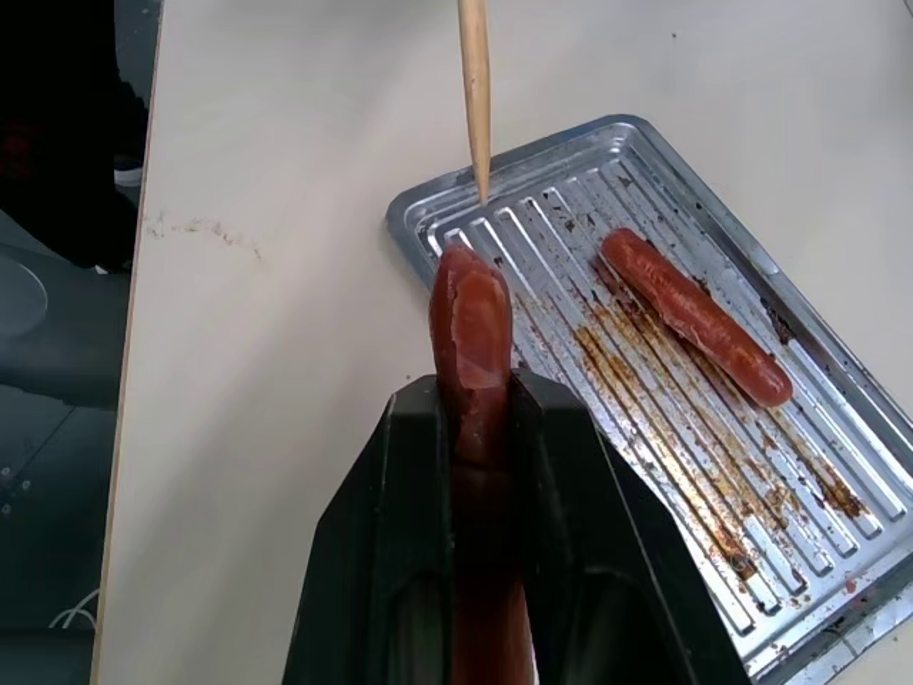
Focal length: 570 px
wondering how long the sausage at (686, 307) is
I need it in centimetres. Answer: ~9.2 cm
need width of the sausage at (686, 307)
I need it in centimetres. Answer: ~1.7 cm
